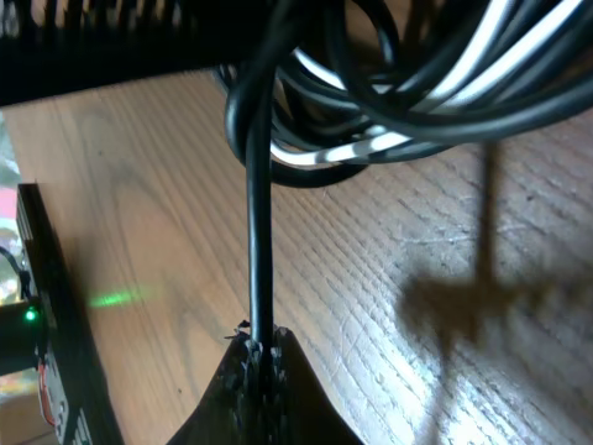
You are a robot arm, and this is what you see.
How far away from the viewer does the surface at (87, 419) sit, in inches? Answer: Estimated at 11.6 in.
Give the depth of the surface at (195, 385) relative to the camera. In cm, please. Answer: Somewhere near 19.4 cm.
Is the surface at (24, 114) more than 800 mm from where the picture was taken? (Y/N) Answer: N
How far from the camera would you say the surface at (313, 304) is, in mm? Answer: Looks like 131 mm.
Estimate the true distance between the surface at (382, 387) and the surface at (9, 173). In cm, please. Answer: They're about 96.5 cm apart.
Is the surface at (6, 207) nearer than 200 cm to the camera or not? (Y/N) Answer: Y
